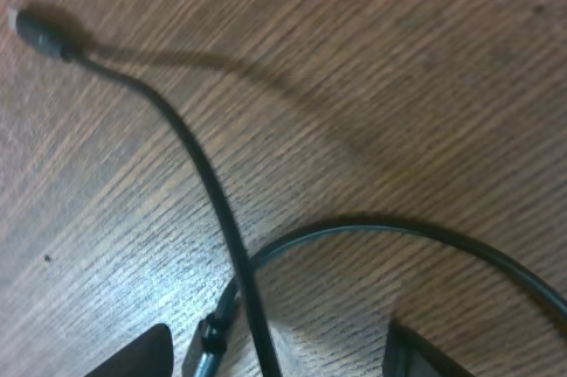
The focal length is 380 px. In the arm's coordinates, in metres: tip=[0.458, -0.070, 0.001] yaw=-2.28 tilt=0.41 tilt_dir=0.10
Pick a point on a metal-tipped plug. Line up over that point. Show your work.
Metal-tipped plug: at (205, 351)
Where the gripper would land: (299, 321)
Offset right in the image ≈ -0.027 m
Offset up in the image ≈ -0.011 m
Image right, in the arm's axes = (cos(yaw), sin(yaw)) = (cos(-2.28), sin(-2.28)) = (-0.651, -0.759)
Image up, in the arm's axes = (-sin(yaw), cos(yaw)) = (0.759, -0.651)
Move = offset right × image right + offset up × image up = -0.027 × (-0.651, -0.759) + (-0.011) × (0.759, -0.651) = (0.009, 0.028) m
Target = tip + move = (0.458, -0.070) + (0.009, 0.028) = (0.467, -0.042) m
Length of the move = √(0.009² + 0.028²) = 0.029 m
Lined up before the move (within 0.02 m)? 0.029 ≥ 0.02, so no
